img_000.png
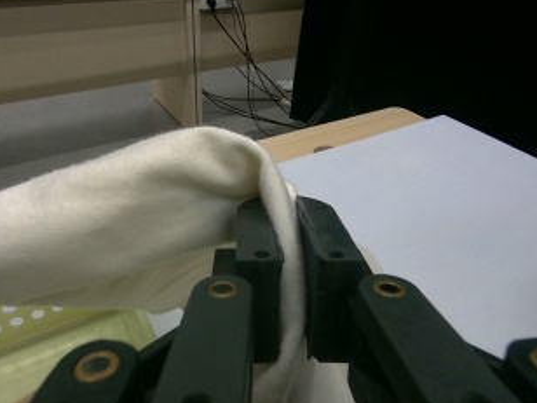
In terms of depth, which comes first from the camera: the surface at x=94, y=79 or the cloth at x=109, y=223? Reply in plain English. Between the surface at x=94, y=79 and the cloth at x=109, y=223, the lens is nearest to the cloth at x=109, y=223.
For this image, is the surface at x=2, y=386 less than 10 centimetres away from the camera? no
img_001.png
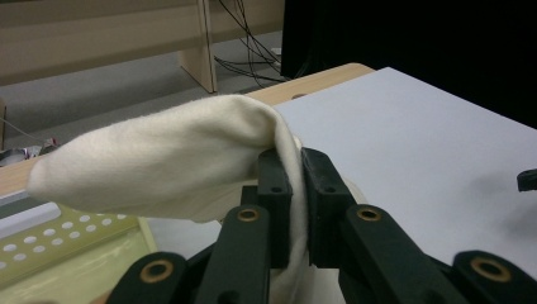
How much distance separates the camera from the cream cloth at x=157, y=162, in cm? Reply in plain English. The picture puts the cream cloth at x=157, y=162 at a depth of 10.5 centimetres.
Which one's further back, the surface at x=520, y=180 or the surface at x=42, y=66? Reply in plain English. Of the surface at x=520, y=180 and the surface at x=42, y=66, the one sitting further away is the surface at x=42, y=66.
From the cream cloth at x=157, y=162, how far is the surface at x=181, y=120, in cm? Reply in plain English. From the cream cloth at x=157, y=162 to the surface at x=181, y=120 it is 1.9 centimetres.
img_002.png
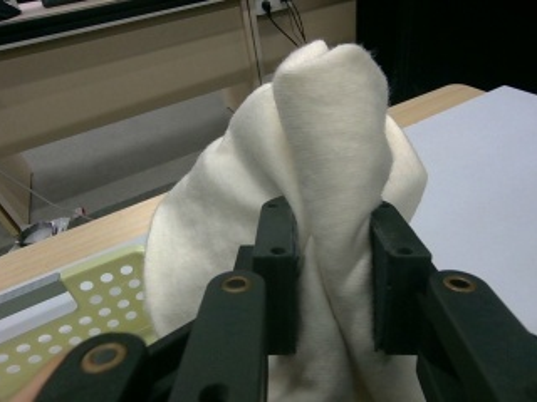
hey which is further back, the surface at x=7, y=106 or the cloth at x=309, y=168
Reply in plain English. Comparing the surface at x=7, y=106 with the cloth at x=309, y=168, the object at greater depth is the surface at x=7, y=106.
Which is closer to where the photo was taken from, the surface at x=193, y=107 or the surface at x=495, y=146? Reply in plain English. Of the surface at x=495, y=146 and the surface at x=193, y=107, the one nearer the lens is the surface at x=495, y=146.
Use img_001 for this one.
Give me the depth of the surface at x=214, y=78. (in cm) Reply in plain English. Along the camera's viewing axis, the surface at x=214, y=78 is 186.0 centimetres out.
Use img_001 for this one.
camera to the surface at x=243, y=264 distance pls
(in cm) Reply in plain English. The surface at x=243, y=264 is at a depth of 5.4 centimetres.
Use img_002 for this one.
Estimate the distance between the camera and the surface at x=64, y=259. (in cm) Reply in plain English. Measured from the camera, the surface at x=64, y=259 is 45.2 centimetres away.
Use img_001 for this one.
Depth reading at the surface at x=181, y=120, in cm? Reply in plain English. The distance between the camera and the surface at x=181, y=120 comes out to 10.4 centimetres.
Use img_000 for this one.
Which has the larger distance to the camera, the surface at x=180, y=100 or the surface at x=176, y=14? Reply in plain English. Of the surface at x=180, y=100 and the surface at x=176, y=14, the one sitting further away is the surface at x=180, y=100.
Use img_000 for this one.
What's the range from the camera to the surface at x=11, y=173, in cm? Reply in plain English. The surface at x=11, y=173 sits 162.4 centimetres from the camera.
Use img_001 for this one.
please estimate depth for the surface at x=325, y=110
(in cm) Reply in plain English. Relative to the camera, the surface at x=325, y=110 sits at a depth of 50.3 centimetres.
